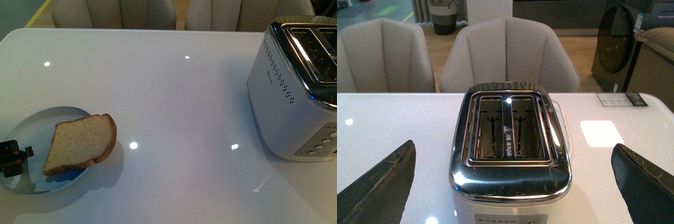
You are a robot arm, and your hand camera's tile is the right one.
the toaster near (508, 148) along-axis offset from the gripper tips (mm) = 163
